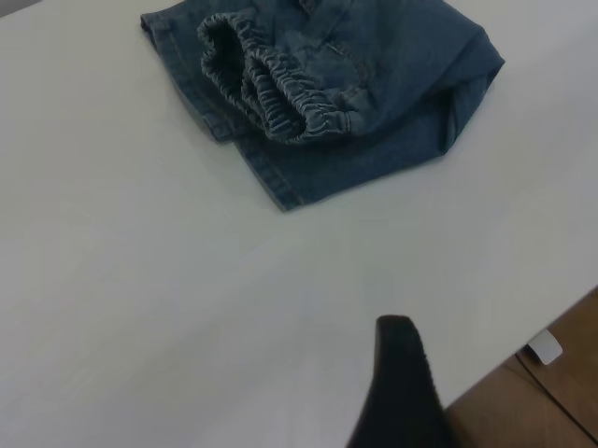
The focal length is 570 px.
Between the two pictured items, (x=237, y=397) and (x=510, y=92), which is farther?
(x=510, y=92)

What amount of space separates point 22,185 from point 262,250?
223 mm

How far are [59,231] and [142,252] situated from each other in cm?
7.4

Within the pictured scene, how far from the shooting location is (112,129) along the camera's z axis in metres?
0.55

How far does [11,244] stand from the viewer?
0.48 metres

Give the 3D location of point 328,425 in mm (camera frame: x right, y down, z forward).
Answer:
(17, 144, 424)

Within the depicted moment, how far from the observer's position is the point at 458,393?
0.44 m

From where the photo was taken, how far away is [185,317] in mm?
459

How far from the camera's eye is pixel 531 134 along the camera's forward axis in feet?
1.86

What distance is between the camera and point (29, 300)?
18.10 inches

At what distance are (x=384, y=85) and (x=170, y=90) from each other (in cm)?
21.7

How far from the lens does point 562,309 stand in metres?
0.48

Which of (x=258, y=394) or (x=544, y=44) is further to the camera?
(x=544, y=44)

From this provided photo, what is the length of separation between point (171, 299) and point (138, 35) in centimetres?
31.1

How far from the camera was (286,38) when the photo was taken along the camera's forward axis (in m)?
0.54

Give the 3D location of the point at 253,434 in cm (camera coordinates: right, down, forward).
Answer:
(-3.8, 14.8, 41.8)
